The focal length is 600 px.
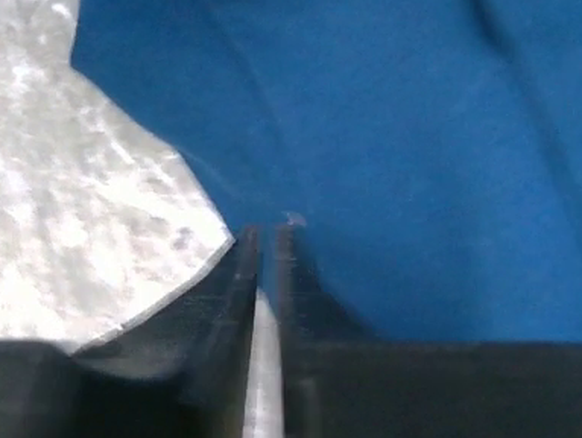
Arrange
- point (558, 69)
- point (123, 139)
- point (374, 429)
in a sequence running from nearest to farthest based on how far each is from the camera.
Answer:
1. point (374, 429)
2. point (558, 69)
3. point (123, 139)

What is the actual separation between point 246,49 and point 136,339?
10.1 cm

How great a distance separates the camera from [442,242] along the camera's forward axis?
0.164 metres

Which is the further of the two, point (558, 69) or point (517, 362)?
point (558, 69)

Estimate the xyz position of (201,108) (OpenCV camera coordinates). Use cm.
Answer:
(-2.5, -3.0, 16.2)

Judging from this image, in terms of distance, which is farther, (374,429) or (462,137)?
(462,137)

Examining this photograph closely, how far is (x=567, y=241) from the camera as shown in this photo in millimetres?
160

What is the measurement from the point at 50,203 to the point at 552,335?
0.541ft

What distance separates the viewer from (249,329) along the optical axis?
0.090 m

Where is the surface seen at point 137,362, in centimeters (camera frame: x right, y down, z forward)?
(-1.8, 1.6, 7.0)

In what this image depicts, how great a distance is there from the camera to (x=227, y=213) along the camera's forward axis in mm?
186

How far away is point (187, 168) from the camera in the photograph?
195 mm

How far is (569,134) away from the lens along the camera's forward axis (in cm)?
15.6

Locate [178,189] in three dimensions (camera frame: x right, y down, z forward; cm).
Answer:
(-3.7, -1.0, 19.7)

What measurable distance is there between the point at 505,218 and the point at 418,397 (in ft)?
0.454

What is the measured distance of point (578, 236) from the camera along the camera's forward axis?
15.9cm

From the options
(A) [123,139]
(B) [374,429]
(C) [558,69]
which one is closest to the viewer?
(B) [374,429]

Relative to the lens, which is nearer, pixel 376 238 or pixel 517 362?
pixel 517 362

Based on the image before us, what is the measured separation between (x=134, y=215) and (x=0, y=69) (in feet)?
0.238

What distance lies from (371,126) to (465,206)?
0.109 ft

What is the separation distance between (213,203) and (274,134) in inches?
1.55

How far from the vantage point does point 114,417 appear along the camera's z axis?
3.9cm

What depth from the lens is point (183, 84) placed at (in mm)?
161
